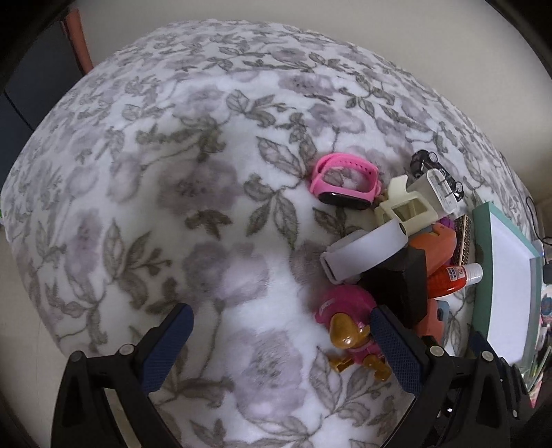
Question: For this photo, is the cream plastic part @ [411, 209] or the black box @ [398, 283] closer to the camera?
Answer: Should be the black box.

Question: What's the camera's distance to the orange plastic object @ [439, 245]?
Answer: Its depth is about 13.6 centimetres.

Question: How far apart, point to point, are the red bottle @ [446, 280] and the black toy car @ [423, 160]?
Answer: Straight line: 12.0 centimetres.

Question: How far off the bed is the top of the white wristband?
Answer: Its top is 4.4 centimetres up.

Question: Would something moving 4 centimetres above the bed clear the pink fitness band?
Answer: Yes

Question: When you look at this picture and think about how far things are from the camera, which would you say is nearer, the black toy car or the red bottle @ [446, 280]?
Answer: The red bottle sits closer.

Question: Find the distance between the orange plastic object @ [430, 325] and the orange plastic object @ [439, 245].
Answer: Close to 6.5 centimetres.

